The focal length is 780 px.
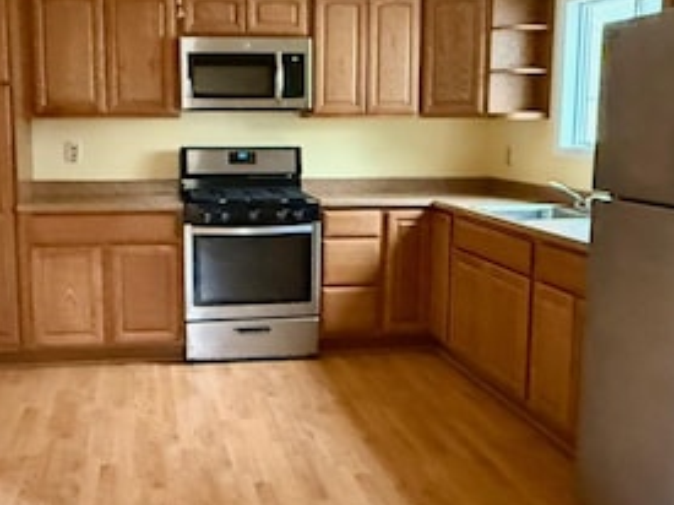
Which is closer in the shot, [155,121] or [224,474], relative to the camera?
[224,474]

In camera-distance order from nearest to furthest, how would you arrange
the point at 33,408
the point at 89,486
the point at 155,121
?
the point at 89,486 → the point at 33,408 → the point at 155,121

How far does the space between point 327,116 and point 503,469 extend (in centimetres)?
236

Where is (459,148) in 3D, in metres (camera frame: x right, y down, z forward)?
(0.77, -0.68, 5.12)

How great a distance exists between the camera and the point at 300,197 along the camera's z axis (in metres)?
4.39

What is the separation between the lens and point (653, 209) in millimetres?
2326

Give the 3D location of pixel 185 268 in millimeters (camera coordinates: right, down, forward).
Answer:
(-841, 84, 4247)

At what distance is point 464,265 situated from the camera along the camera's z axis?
4166 mm

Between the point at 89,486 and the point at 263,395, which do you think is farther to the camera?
the point at 263,395

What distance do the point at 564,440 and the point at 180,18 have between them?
9.58 ft

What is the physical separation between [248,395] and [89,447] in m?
0.89

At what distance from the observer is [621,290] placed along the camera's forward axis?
8.15 feet

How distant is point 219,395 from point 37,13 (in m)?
2.26

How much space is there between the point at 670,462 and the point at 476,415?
1.44 m

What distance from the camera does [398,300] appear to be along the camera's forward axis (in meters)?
4.57

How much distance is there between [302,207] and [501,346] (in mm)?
1293

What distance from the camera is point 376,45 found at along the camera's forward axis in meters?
4.59

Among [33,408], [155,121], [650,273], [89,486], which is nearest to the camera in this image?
[650,273]

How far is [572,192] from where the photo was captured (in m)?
4.14

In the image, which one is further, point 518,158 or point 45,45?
point 518,158

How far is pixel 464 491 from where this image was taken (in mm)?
2946

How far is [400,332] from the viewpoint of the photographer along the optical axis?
463 cm

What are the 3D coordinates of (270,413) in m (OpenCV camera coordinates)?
(-0.32, 0.74, 3.64)
